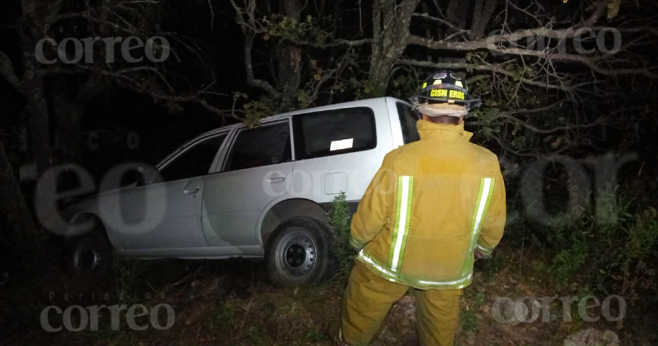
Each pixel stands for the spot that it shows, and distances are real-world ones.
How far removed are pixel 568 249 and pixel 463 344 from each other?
1.68 m

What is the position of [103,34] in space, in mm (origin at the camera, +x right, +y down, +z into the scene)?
(-2836, -1733, 6656)

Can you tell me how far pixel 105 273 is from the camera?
5730mm

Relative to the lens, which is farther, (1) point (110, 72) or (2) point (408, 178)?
(1) point (110, 72)

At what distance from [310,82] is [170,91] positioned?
1660 millimetres

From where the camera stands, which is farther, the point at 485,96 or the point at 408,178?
the point at 485,96

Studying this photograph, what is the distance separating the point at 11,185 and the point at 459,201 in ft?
17.7

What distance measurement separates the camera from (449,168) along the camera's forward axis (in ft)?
8.64

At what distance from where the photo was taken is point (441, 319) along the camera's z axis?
2926mm

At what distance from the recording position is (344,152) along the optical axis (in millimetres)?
4359

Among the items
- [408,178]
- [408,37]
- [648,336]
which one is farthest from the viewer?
[408,37]

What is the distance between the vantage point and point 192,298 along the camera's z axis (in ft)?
16.4

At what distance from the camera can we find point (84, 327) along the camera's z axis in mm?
4746

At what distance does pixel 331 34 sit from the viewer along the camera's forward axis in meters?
5.79

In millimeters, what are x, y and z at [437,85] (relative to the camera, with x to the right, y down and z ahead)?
(567, -455, 2758)

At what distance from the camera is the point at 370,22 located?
8.54 metres

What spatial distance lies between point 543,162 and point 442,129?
3.80 m

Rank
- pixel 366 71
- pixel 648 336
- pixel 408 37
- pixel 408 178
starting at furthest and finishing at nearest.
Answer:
pixel 366 71, pixel 408 37, pixel 648 336, pixel 408 178

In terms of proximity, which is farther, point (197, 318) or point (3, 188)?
point (3, 188)

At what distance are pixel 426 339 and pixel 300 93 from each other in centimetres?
300

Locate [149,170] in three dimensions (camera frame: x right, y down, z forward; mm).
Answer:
(-1830, -25, 5414)

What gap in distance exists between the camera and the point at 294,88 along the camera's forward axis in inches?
246

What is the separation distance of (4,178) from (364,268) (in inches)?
192
